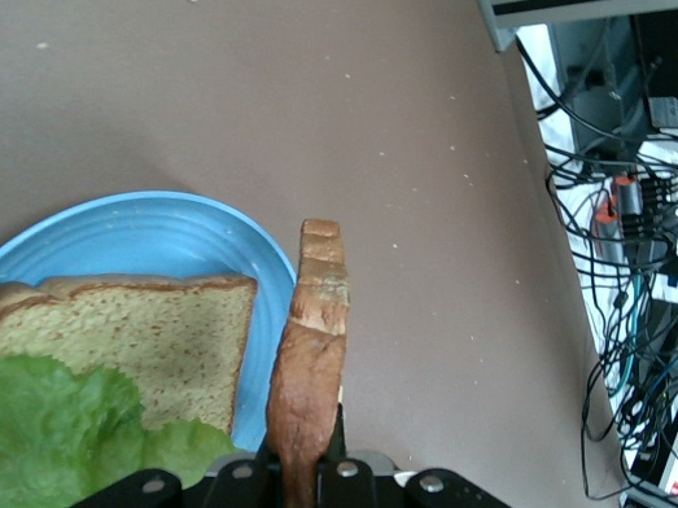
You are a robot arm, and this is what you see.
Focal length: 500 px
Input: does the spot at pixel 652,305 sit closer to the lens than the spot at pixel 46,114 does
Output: no
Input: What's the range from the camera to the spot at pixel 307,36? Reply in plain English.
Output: Somewhere near 12 inches.
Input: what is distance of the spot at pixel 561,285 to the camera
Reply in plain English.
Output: It's roughly 26 inches from the lens.
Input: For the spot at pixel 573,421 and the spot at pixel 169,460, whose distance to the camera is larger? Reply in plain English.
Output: Farther: the spot at pixel 573,421
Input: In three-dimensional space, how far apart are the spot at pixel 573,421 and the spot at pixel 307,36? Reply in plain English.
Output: Estimated: 30 inches.
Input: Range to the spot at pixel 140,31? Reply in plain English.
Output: Depth: 9 inches.
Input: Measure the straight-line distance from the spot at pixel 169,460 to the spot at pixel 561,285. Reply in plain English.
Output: Roughly 22 inches in a straight line.
